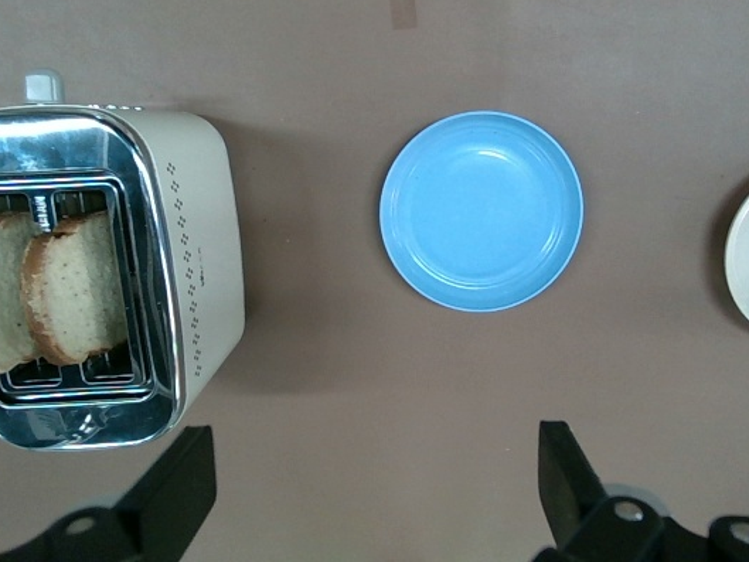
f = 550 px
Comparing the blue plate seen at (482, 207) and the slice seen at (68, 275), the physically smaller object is the slice.
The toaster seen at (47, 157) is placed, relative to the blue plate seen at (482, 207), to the left in this shot.
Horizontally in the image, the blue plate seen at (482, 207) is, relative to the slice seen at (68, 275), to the right.
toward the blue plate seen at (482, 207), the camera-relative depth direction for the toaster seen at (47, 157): farther
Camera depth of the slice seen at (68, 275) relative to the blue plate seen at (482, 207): closer.
